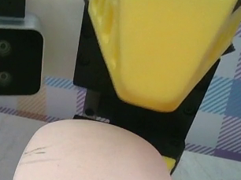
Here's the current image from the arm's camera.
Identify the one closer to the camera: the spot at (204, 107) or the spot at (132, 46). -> the spot at (132, 46)
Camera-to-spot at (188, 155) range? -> approximately 69.0 cm
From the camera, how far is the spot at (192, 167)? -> approximately 65.1 cm
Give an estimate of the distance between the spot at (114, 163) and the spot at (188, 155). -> approximately 64.5 cm
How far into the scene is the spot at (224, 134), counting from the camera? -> approximately 73.8 cm
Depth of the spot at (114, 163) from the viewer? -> approximately 7.5 cm
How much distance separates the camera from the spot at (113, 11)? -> approximately 8.8 cm
